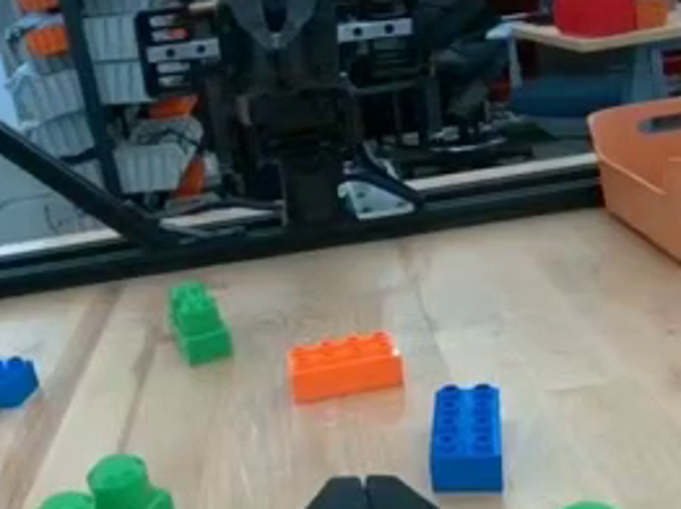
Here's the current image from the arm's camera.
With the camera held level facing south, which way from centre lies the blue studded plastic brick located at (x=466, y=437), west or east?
West
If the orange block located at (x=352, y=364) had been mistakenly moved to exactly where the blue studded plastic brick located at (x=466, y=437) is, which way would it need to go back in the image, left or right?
Left
